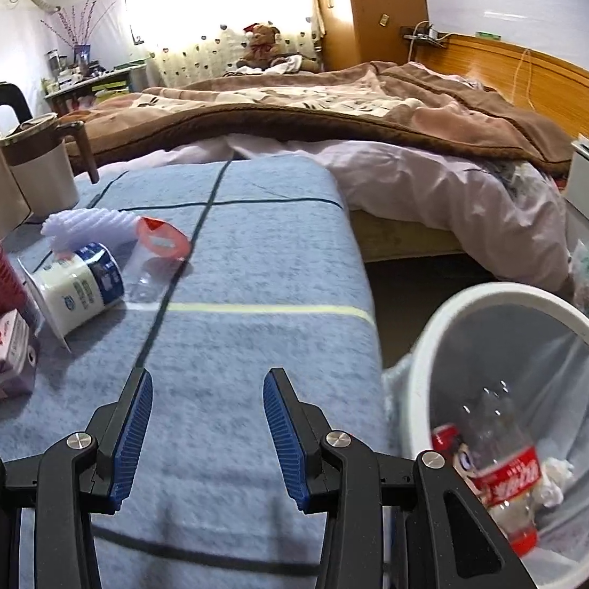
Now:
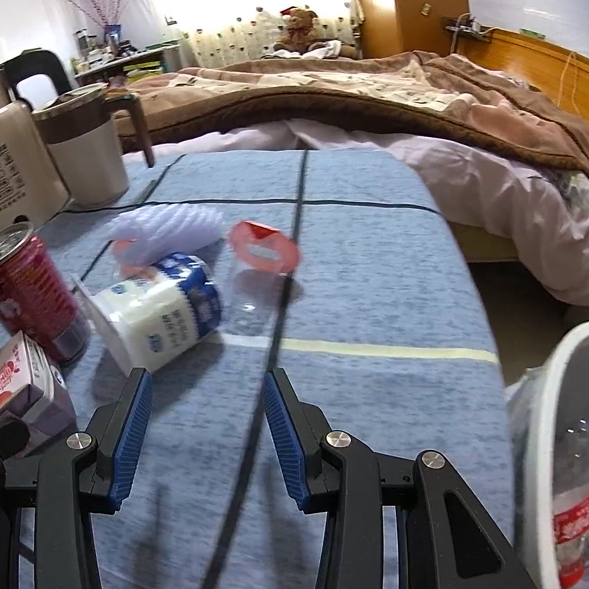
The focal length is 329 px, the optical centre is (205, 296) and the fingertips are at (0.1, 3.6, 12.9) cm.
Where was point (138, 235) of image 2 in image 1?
[61, 229]
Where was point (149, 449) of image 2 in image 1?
[66, 385]
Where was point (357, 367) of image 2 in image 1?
[223, 320]
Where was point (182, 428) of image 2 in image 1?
[89, 368]
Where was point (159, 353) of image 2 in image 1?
[73, 312]
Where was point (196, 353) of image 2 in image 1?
[105, 317]
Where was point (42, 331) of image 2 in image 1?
[6, 309]
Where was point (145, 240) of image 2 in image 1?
[65, 232]
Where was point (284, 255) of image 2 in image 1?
[177, 243]
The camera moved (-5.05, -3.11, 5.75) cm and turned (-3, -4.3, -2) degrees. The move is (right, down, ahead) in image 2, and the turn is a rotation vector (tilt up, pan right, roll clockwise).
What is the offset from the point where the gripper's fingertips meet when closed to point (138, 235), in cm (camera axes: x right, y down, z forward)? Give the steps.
In image 1: (61, 229)
Lens distortion: too large to triangulate
Depth by eye ≈ 16.1 cm
Right of the camera = (x - centre x) × depth / focal length = (138 - 205) × 16.1 / 329 = -3.3 cm
Down from the camera = (y - centre y) × depth / focal length = (235 - 296) × 16.1 / 329 = -3.0 cm
From the fingertips = (right, down, depth) - fingertips = (-3.3, -3.0, 16.1) - (0.1, 3.6, 12.9) = (-3.4, -6.6, 3.2) cm
Between the fingers? no
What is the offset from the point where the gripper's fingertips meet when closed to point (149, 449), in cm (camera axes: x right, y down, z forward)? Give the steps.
In image 1: (66, 385)
Lens distortion: large, but it mostly cancels out here
Corrected for the turn = (66, 385) rotated by (3, 4.3, 2) degrees = (93, 360)
Shift in y = 360 - 449 = -89 px
Pixels from centre = 360 - 296 = 64 px
Depth = (focal length × move down - pixels from centre × move ahead) / shift = (329 × (-3.11) - 64 × 5.75) / (-89) = (-1023.19 - 368) / (-89) = -1391.19 / (-89) = 15.6 cm
Right of the camera ≈ -2.9 cm
Down from the camera ≈ 7.9 cm
From the fingertips = (right, down, depth) - fingertips = (-2.9, 7.9, 15.6) - (0.1, 3.6, 12.9) = (-3.0, 4.3, 2.7) cm
Between the fingers? no
